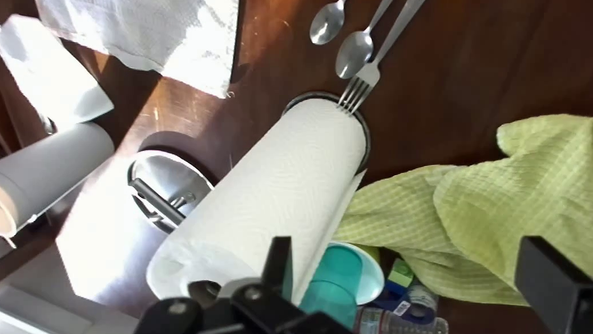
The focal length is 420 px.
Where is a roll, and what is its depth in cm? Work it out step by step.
Location: (282, 195)
Endpoints: (224, 177), (317, 264)
Size in pixels = √((317 − 224)² + (264 − 177)²) = 127 px
True size ≈ 11.3 cm
Depth = focal length × true size / size in pixels = 420 × 11.3 / 127 = 37.4 cm
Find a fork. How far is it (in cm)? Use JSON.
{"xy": [363, 82], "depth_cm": 48.1}
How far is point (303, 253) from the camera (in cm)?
34.7
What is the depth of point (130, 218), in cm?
79.5
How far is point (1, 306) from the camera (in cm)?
181.1
